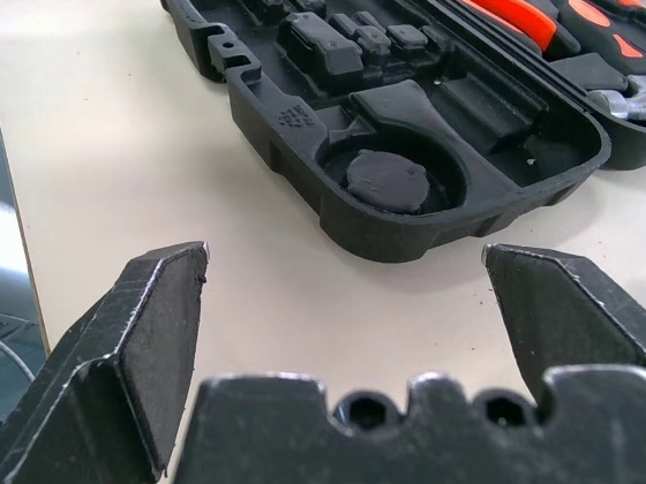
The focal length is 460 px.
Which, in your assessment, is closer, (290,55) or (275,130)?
(275,130)

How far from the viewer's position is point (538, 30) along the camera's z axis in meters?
0.275

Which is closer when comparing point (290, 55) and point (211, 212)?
point (211, 212)

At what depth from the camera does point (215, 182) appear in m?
0.181

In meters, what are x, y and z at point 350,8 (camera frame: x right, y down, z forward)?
(0.017, -0.143, 0.278)

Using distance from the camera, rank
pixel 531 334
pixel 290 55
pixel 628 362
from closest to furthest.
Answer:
pixel 628 362, pixel 531 334, pixel 290 55

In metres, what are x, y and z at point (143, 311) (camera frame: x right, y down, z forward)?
(-0.026, 0.010, 0.066)

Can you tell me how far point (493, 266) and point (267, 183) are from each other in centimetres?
10.6

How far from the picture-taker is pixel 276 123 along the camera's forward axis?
0.171m

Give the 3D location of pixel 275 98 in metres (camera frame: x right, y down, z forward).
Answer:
(-0.019, -0.059, 0.187)

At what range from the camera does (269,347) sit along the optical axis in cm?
13.7

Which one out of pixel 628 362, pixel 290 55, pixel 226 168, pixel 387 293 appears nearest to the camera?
pixel 628 362

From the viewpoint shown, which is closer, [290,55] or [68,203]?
[68,203]

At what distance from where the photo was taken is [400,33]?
238 millimetres

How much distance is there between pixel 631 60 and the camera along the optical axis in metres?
0.257

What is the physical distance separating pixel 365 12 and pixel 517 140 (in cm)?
11.1

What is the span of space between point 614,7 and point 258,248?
0.994 ft

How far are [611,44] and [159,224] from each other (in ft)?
0.886

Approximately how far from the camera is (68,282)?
0.469ft

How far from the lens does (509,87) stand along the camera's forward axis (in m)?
0.227

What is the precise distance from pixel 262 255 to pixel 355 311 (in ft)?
0.125

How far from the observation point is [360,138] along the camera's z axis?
187mm

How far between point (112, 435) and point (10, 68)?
21.7cm
